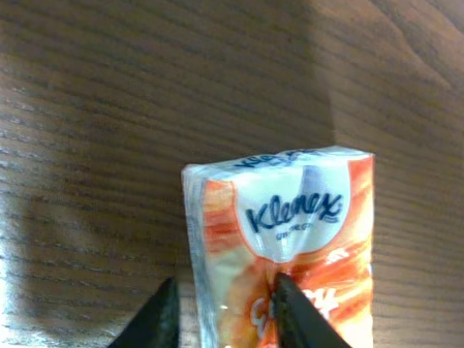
**Question:** Operator question: is the orange-and-white Kleenex tissue pack near (291,243) on the right of the gripper? Return a boolean.
**Answer:** True

**Question:** For this image, determine the depth of the orange-and-white Kleenex tissue pack near (291,243). (in inches)
**Answer:** 3.5 inches

**Question:** In the wrist camera, up or down from the end effector centerline, how far is the orange-and-white Kleenex tissue pack near (291,243)? (in inches)
**Answer:** 0.8 inches up

